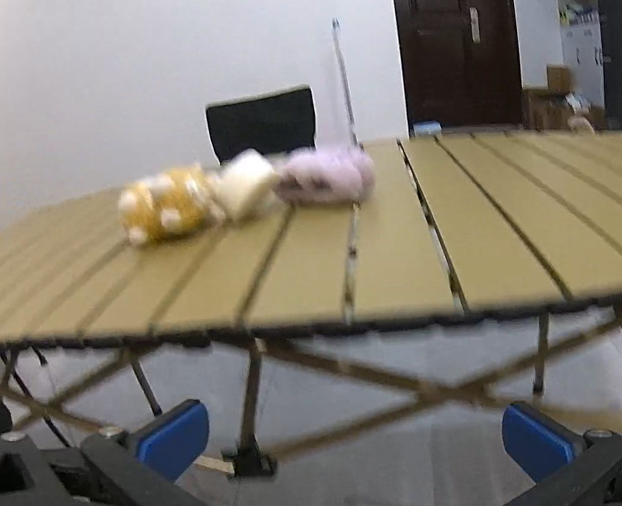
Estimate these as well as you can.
nearer to lens (the surface at (165, 281) / the surface at (242, 471)): The surface at (165, 281)
nearer to lens (the surface at (316, 311) / the surface at (38, 463)): The surface at (38, 463)
nearer to lens (the surface at (50, 96) / the surface at (319, 287)): The surface at (319, 287)
the surface at (531, 146) depth from viewpoint: 56.4 centimeters
d(the surface at (242, 471), the surface at (165, 281)): 18.7 centimeters
